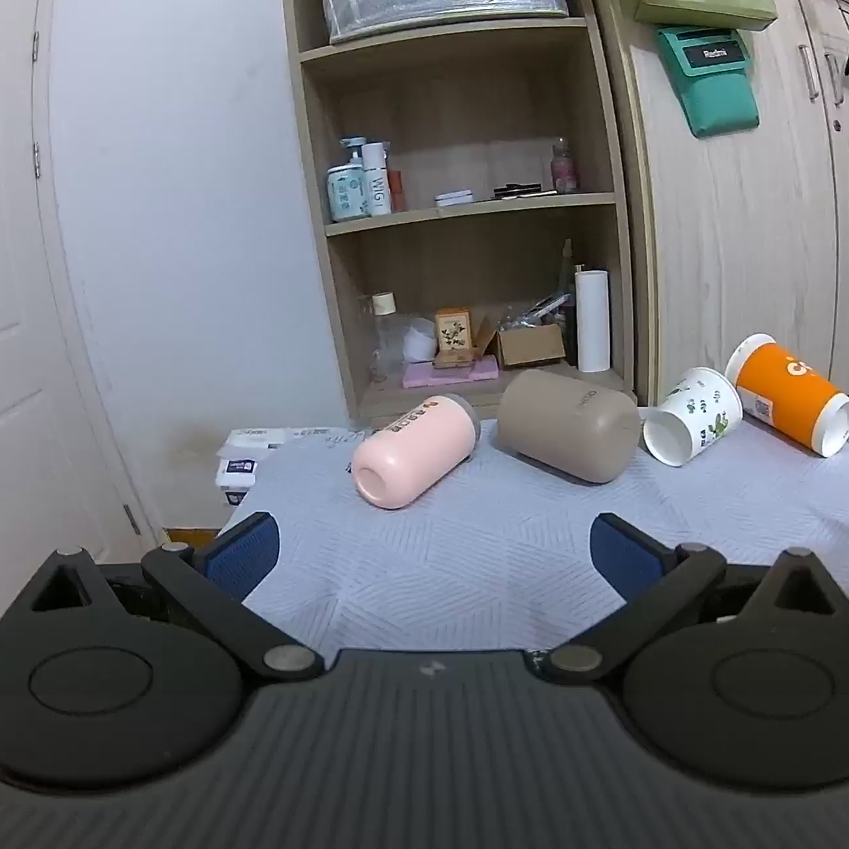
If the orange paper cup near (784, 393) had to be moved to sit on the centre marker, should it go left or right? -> left
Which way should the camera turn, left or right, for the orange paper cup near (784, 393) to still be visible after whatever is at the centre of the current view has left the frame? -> right
